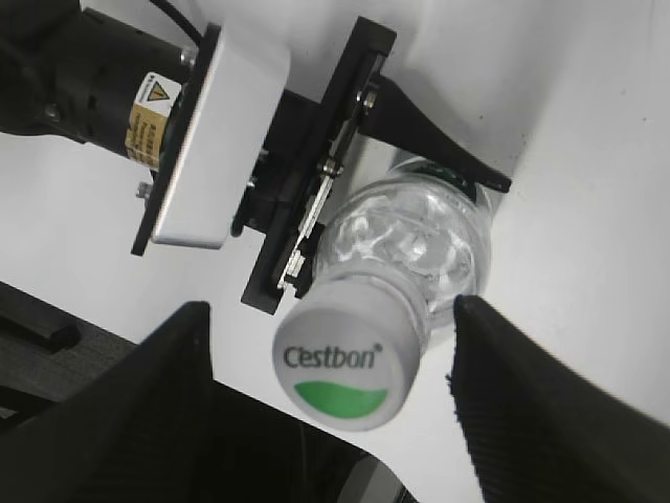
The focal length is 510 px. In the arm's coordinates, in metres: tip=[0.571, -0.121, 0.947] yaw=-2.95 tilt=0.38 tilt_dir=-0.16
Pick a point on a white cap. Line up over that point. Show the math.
White cap: at (345, 351)
Going straight down, the gripper lands at: (332, 340)
Offset right in the image ≈ 0.007 m
Offset up in the image ≈ 0.005 m (as if seen from straight overhead; perspective puts the point's pixel below the landing spot)
Image right, in the arm's axes = (cos(yaw), sin(yaw)) = (cos(-2.95), sin(-2.95)) = (-0.982, -0.190)
Image up, in the arm's axes = (-sin(yaw), cos(yaw)) = (0.190, -0.982)
Move = offset right × image right + offset up × image up = 0.007 × (-0.982, -0.190) + 0.005 × (0.190, -0.982) = (-0.006, -0.006) m
Target = tip + move = (0.571, -0.121) + (-0.006, -0.006) = (0.565, -0.127) m
Distance to move = √((-0.006)² + (-0.006)²) = 0.008 m
Lined up before moving (within 0.02 m)? 0.008 < 0.02, so yes
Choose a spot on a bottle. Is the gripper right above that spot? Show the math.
Bottle: at (405, 246)
Going straight down, the gripper lands at: (332, 340)
Offset right in the image ≈ 0.010 m
Offset up in the image ≈ 0.012 m
Image right, in the arm's axes = (cos(yaw), sin(yaw)) = (cos(-2.95), sin(-2.95)) = (-0.982, -0.190)
Image up, in the arm's axes = (-sin(yaw), cos(yaw)) = (0.190, -0.982)
Move = offset right × image right + offset up × image up = 0.010 × (-0.982, -0.190) + 0.012 × (0.190, -0.982) = (-0.008, -0.014) m
Target = tip + move = (0.571, -0.121) + (-0.008, -0.014) = (0.563, -0.135) m
Distance to move = √((-0.008)² + (-0.014)²) = 0.016 m
Lined up (within 0.02 m)? 0.016 < 0.02, so yes
